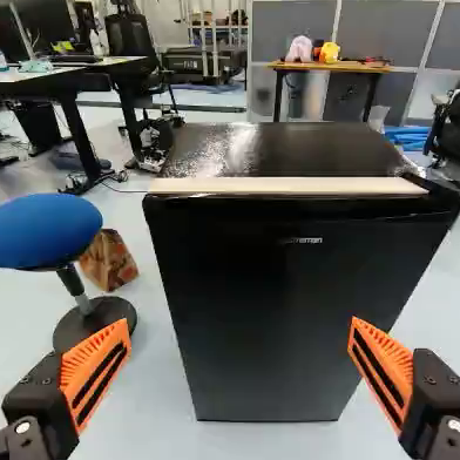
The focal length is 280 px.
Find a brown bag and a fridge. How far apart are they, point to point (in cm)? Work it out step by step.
Brown bag: pixel (107, 259), depth ~ 124.9 cm
Fridge: pixel (290, 289), depth ~ 50.1 cm
Gap across the image ~ 67.5 cm
Depth gap = 124.9 - 50.1 = 74.8 cm
Straight-line distance = sqrt(gap across the image**2 + depth gap**2) = sqrt(67.5**2 + 74.8**2) = 100.8 cm
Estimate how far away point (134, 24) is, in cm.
212.1
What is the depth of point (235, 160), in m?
0.513
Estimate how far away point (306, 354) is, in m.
0.642
